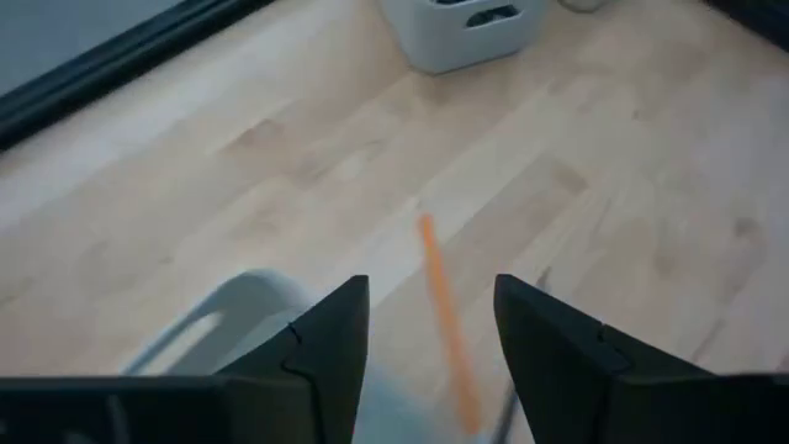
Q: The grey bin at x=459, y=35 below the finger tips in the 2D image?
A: No.
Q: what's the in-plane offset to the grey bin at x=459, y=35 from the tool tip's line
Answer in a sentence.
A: You'd go 1.6 in to the right and 3.6 in up.
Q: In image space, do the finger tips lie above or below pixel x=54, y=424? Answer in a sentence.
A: The finger tips appear above pixel x=54, y=424 in the picture.
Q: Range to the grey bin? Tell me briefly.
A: Maybe 13.2 in.
